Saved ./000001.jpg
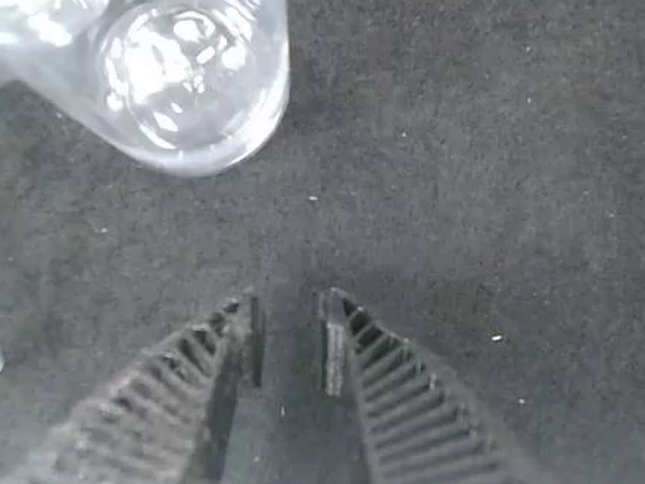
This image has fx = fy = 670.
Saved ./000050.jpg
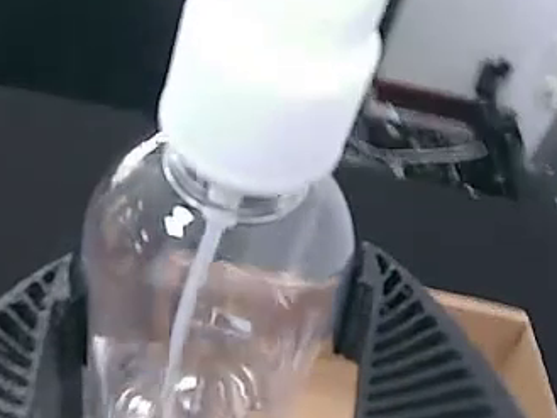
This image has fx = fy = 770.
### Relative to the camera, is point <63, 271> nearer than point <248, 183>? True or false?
false

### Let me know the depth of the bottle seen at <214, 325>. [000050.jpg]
5 inches

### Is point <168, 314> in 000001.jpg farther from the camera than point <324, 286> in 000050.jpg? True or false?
true

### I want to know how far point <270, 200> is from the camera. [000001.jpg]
6 inches

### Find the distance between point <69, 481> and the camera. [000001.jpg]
3 inches

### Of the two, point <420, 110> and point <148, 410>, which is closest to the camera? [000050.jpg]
point <148, 410>

